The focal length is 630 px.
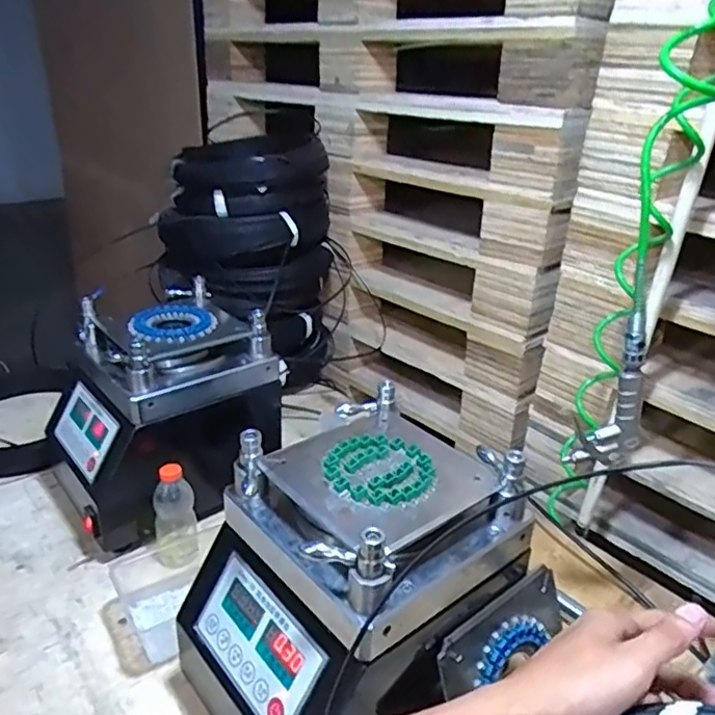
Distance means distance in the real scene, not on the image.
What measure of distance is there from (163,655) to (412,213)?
1.044 metres

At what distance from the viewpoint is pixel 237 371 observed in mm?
883

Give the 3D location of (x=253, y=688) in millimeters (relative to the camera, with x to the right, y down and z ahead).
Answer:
(-92, 292, 554)

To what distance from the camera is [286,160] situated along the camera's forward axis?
3.749 feet

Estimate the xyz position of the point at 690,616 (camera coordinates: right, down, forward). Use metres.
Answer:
(0.204, 0.159, 0.384)

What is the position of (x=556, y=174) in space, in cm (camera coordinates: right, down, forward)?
(30.0, -27.6, 94.6)

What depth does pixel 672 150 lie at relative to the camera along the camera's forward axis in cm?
80.5

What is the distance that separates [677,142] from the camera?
31.44 inches

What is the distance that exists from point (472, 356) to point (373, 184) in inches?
18.06

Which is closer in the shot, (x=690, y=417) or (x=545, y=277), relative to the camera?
(x=690, y=417)

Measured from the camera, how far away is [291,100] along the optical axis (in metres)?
1.385

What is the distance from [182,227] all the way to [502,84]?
2.055 feet

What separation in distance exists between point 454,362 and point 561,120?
19.18 inches

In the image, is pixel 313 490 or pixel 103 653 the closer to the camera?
pixel 313 490

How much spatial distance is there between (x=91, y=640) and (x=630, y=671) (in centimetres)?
62.1

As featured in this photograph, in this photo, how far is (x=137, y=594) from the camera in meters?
0.800

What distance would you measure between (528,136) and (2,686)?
99.3 centimetres

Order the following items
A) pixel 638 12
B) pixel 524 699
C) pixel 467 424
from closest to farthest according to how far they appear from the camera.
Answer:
pixel 524 699 < pixel 638 12 < pixel 467 424

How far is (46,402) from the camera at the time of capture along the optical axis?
1264mm

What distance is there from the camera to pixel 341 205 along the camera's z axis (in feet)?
4.403

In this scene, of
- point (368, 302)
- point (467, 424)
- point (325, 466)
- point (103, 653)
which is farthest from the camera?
point (368, 302)

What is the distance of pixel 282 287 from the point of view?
3.825 feet

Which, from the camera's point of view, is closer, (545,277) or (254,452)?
(254,452)
